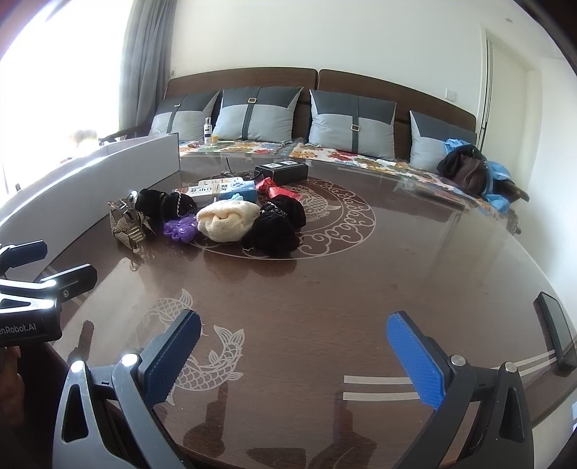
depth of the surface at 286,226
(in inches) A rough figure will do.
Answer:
9 in.
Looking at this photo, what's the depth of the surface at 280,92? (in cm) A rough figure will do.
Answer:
118 cm.
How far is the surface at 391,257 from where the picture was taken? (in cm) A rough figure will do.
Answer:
26 cm.
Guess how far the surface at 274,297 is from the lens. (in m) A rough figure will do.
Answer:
0.20 m.
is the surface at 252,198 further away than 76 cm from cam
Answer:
No.
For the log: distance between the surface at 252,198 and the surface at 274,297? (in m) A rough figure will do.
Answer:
0.19 m.
